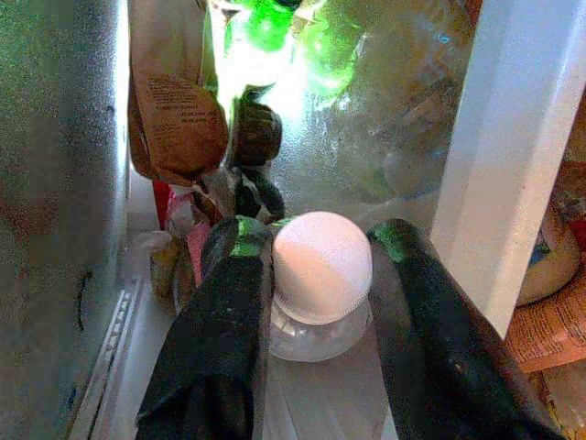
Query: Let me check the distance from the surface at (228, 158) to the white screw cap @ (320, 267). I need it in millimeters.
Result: 280
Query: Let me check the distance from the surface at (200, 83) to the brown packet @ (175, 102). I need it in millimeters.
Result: 29
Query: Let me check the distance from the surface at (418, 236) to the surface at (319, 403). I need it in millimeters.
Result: 228
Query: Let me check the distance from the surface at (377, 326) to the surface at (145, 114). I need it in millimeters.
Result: 261
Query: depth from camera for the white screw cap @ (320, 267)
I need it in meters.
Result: 0.092
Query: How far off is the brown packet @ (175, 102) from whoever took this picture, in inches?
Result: 11.5
